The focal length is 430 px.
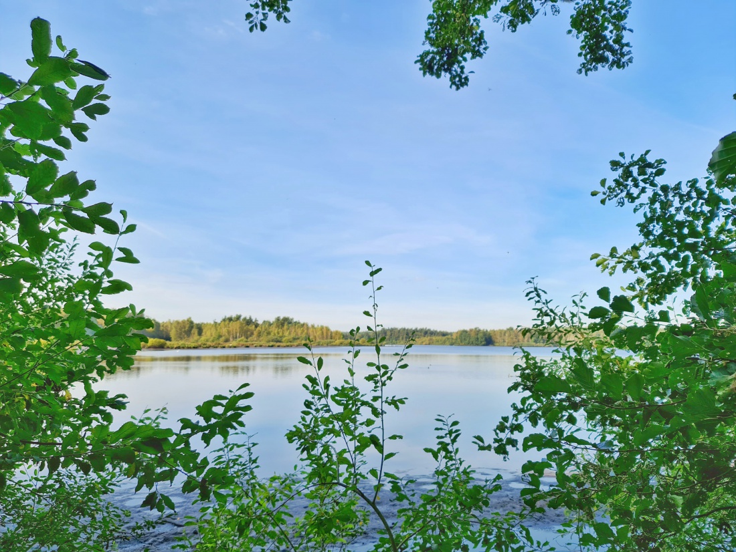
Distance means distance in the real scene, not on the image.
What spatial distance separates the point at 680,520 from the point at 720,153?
3.11 feet

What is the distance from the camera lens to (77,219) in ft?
2.84

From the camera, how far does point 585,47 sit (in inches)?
163

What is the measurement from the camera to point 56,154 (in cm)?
99

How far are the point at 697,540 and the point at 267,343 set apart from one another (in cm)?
4931

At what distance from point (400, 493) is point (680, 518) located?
1345 millimetres

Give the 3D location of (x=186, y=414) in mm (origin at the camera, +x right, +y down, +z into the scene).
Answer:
(-3933, 3006, 9234)

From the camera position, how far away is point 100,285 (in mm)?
1147

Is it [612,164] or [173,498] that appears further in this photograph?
[173,498]

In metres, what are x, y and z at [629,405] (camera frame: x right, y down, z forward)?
(0.62, 0.31, 1.01)

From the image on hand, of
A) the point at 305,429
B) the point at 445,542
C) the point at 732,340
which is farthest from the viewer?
the point at 305,429

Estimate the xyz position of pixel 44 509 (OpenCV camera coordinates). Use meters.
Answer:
(-2.24, 1.62, 2.95)

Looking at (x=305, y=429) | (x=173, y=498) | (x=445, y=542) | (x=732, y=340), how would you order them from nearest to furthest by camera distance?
(x=732, y=340) → (x=445, y=542) → (x=305, y=429) → (x=173, y=498)

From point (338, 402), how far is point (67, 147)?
1.63 m

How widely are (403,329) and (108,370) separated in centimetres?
1283

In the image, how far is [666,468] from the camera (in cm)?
219

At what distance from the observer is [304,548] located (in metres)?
2.64

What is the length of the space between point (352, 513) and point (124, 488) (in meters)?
5.59

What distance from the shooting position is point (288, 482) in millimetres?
3324

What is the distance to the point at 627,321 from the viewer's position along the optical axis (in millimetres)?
1379

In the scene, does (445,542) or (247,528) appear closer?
(445,542)

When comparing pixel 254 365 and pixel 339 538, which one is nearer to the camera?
pixel 339 538

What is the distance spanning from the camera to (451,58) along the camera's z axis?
15.4 ft
